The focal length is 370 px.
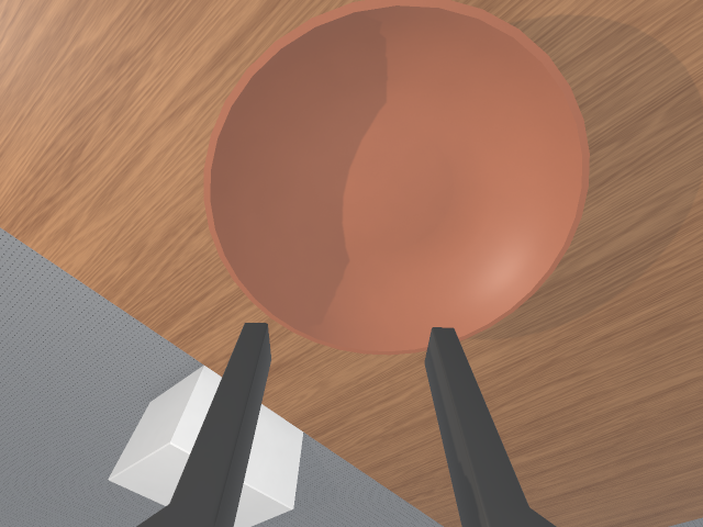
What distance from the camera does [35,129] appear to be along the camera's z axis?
0.639 feet

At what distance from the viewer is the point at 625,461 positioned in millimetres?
358

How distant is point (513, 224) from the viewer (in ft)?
0.663

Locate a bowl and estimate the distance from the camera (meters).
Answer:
(395, 175), 0.202 meters

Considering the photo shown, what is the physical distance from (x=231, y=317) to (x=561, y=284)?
227 mm

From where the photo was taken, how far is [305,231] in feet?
0.717

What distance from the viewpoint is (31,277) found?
46.57 inches

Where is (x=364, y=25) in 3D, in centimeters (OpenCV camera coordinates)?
(0.5, -9.1, 14.2)

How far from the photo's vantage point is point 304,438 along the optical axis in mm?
1645

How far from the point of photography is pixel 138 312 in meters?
0.262

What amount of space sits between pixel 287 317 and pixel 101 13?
0.169 metres

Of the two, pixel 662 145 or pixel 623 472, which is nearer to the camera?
pixel 662 145

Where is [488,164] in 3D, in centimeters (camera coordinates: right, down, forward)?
(7.2, -5.2, 19.4)

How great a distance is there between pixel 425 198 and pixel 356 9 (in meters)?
0.102

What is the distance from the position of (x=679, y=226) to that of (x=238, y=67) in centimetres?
26.4

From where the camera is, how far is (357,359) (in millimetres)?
286

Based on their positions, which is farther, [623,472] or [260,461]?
[260,461]

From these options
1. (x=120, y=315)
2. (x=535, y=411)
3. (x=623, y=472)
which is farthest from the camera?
(x=120, y=315)
